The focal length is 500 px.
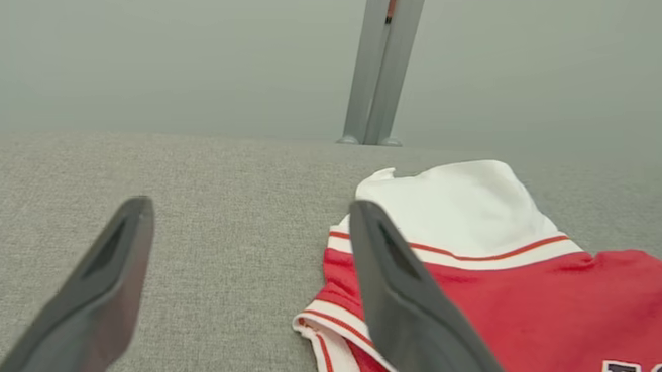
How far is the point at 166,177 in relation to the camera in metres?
0.370

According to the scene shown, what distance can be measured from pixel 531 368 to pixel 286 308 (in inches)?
4.83

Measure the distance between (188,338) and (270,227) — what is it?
107mm

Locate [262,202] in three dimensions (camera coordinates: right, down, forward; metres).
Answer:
(-0.049, 0.012, 0.356)

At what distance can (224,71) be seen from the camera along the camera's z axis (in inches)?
28.36

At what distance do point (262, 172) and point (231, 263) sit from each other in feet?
0.392

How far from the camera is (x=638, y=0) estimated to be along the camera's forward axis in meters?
0.773

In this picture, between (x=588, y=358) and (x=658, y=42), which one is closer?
(x=588, y=358)

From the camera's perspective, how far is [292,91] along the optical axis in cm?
75.6

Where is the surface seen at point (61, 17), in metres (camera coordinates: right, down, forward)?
(-0.378, -0.241, 0.638)

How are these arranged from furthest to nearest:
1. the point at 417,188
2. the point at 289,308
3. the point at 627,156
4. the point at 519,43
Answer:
1. the point at 627,156
2. the point at 519,43
3. the point at 417,188
4. the point at 289,308

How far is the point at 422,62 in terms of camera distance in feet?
2.524

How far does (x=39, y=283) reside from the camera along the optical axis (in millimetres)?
254

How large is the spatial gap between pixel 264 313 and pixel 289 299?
0.017 metres

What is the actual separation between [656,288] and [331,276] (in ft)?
0.611

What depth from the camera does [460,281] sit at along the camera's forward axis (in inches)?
11.90

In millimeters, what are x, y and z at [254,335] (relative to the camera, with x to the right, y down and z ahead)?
(-39, 77, 251)

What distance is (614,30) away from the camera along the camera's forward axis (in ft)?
2.594

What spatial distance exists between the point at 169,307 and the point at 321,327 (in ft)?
0.268

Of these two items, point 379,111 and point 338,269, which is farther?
point 379,111

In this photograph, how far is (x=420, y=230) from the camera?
0.328m

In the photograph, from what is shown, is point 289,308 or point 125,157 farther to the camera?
point 125,157

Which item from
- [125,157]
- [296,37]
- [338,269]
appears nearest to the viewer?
[338,269]
